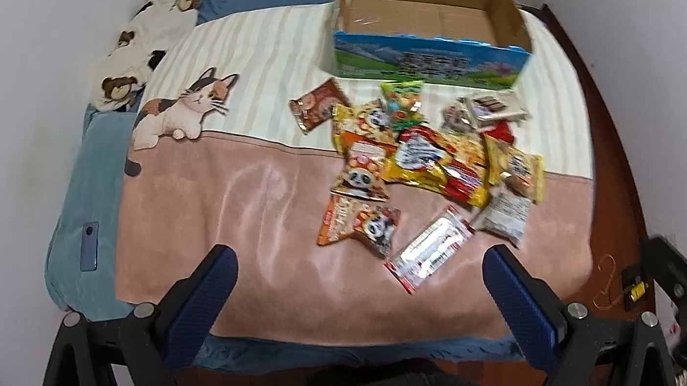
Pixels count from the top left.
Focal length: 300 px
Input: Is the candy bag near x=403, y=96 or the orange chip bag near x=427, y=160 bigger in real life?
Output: the orange chip bag
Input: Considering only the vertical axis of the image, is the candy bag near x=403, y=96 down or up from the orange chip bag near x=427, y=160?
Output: up
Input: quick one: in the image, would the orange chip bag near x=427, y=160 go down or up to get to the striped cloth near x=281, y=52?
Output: up
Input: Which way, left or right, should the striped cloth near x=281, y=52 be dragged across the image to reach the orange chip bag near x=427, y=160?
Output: right
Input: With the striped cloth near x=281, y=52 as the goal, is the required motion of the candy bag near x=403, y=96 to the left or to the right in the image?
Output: left
